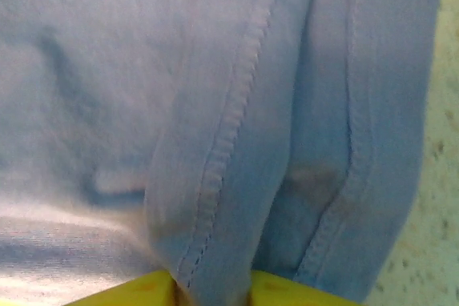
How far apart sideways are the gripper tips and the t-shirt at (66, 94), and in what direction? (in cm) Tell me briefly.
I'd say 4.5 cm to the left.

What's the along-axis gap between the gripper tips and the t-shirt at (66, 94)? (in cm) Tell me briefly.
That'd be 3.1 cm.

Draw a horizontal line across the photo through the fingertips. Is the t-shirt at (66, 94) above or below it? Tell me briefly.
The t-shirt at (66, 94) appears above the fingertips in the photo.

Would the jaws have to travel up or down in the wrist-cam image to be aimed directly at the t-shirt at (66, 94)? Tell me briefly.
Head up to aim at the t-shirt at (66, 94).

